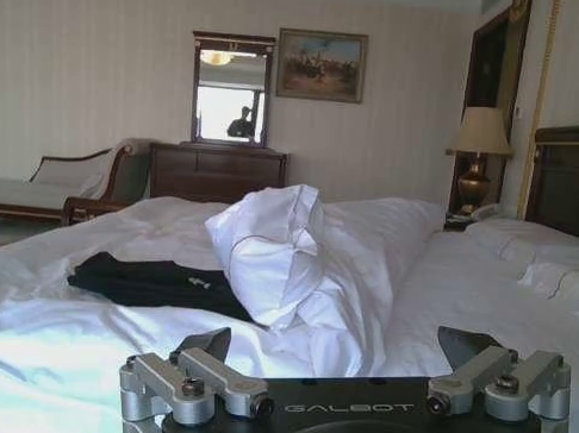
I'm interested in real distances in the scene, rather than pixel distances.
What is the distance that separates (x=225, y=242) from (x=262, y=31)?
3612mm

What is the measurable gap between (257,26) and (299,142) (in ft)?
3.56

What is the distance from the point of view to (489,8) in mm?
3813

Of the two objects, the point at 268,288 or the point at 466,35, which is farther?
the point at 466,35

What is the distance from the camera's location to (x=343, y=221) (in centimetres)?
142.0

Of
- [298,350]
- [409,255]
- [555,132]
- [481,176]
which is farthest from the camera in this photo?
[481,176]

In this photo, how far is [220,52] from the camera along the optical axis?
4261mm

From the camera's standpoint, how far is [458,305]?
1.32 metres

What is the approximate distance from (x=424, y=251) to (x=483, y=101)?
2571mm

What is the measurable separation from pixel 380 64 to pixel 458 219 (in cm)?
195.5

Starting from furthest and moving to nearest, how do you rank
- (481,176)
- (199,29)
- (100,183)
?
(199,29)
(100,183)
(481,176)

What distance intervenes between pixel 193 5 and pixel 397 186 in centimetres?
245.8

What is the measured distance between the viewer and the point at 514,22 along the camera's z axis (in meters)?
3.18

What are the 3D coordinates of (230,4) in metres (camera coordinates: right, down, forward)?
(-0.519, -1.887, 4.235)

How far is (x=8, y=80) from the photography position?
14.638ft

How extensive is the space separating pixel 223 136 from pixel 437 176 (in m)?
2.03

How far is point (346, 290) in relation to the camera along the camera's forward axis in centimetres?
97.1

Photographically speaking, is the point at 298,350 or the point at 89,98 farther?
the point at 89,98

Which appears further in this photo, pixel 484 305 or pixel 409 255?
pixel 409 255

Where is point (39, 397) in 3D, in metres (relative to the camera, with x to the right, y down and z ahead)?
(-0.444, 0.324, 0.842)

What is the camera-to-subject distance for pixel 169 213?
218.8 centimetres

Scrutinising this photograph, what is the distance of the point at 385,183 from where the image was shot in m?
4.39

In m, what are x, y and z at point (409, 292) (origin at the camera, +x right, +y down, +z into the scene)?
(0.362, 0.229, 1.399)
